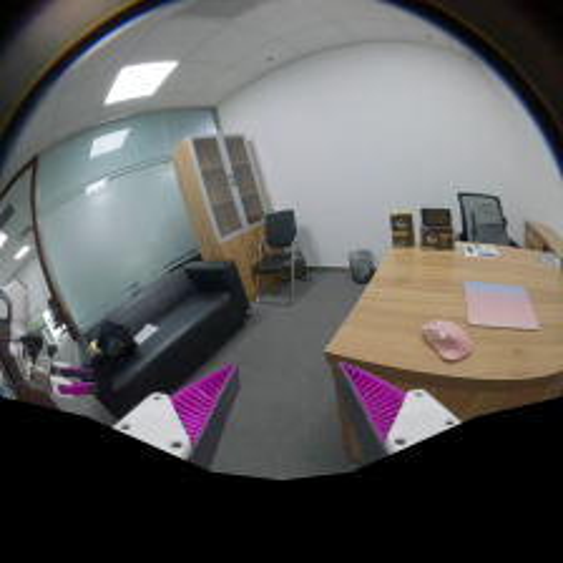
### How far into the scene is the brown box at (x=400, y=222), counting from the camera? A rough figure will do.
approximately 30 inches

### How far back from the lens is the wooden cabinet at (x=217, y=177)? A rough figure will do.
approximately 77 inches

